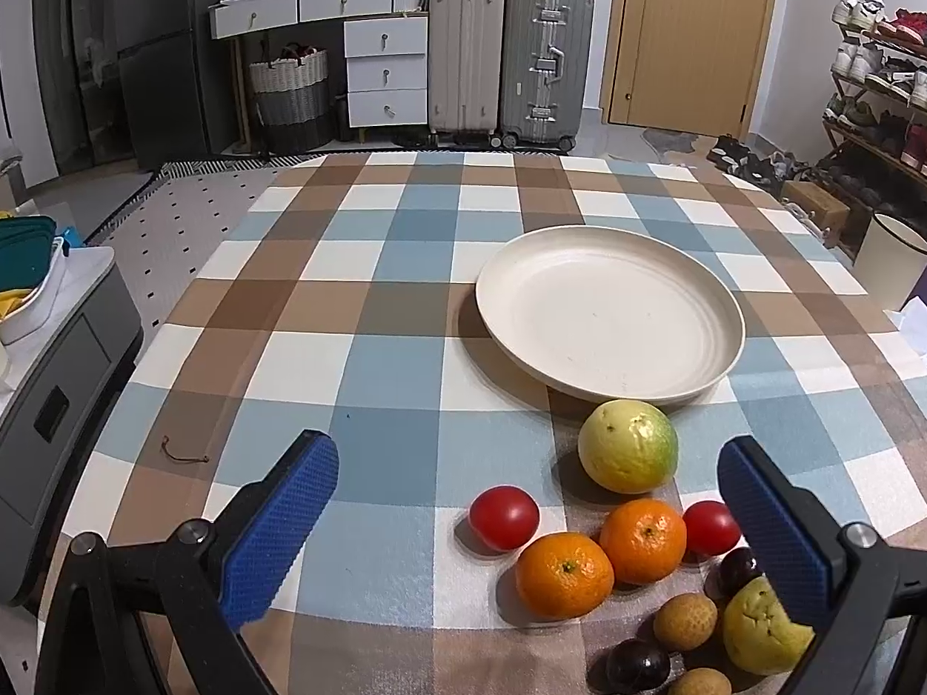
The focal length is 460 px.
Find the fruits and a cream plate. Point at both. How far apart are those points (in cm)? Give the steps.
Fruits: at (635, 550), depth ≈ 18.1 cm
Cream plate: at (609, 313), depth ≈ 35.3 cm
Gap in the image plane ≈ 10.5 cm
Depth gap = 35.3 - 18.1 = 17.2 cm
Distance = √(gap in the image plane² + depth gap²) = √(10.5² + 17.2²) = 20.2 cm
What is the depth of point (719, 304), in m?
0.350
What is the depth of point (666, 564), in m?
0.179
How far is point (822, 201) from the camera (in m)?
1.450
